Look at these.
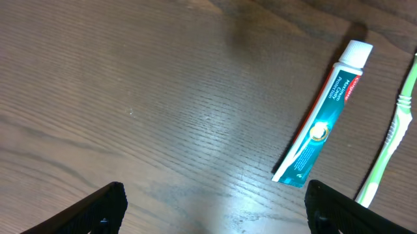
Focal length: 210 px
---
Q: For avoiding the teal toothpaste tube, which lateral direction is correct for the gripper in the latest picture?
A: left
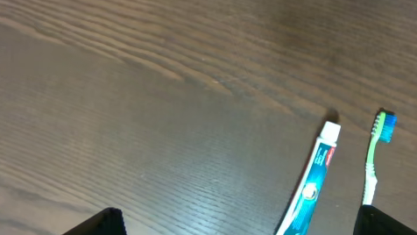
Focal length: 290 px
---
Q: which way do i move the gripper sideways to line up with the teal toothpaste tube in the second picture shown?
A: right
